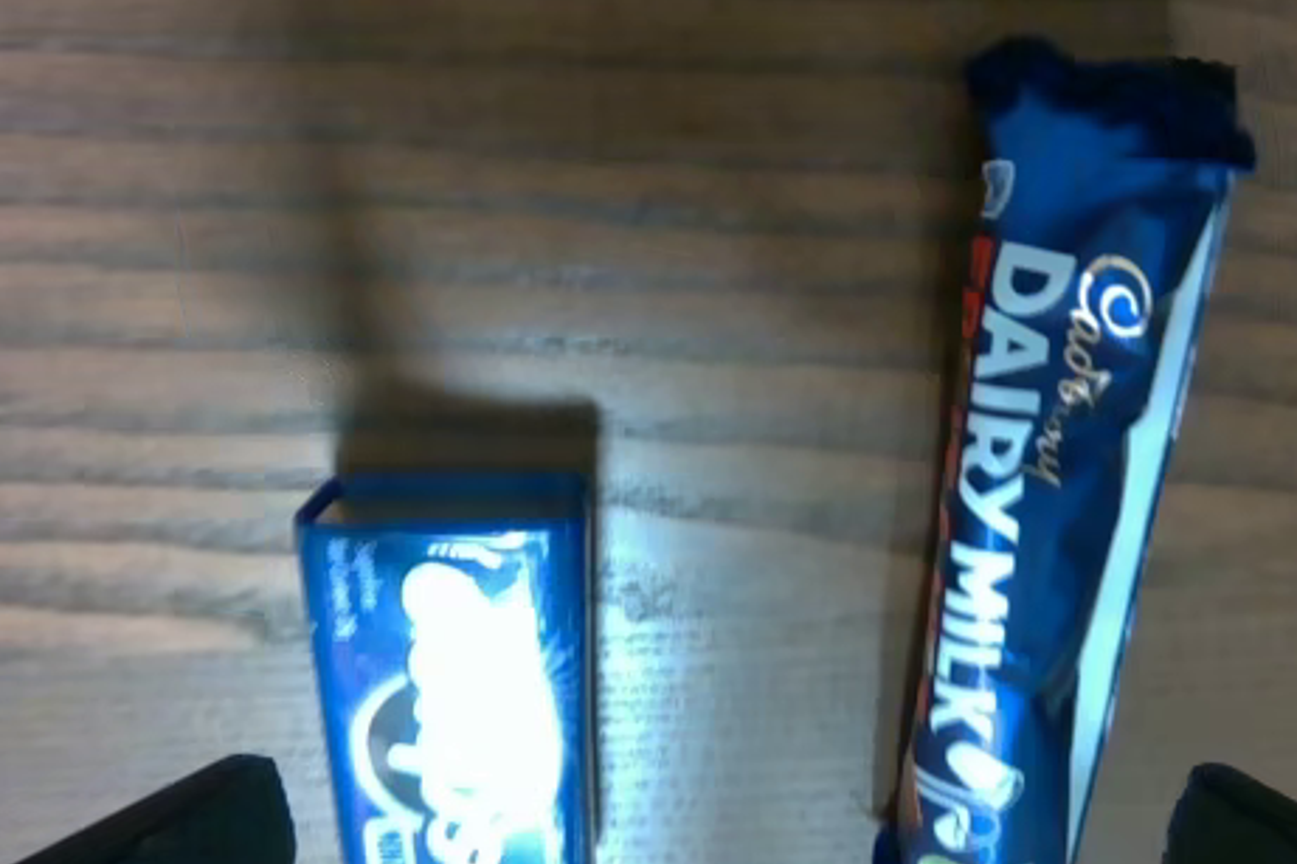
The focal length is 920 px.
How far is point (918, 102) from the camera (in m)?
0.13
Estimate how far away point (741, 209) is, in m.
0.13
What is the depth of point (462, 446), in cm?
14.1
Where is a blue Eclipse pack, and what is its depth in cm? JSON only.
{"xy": [443, 553], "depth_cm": 12.2}
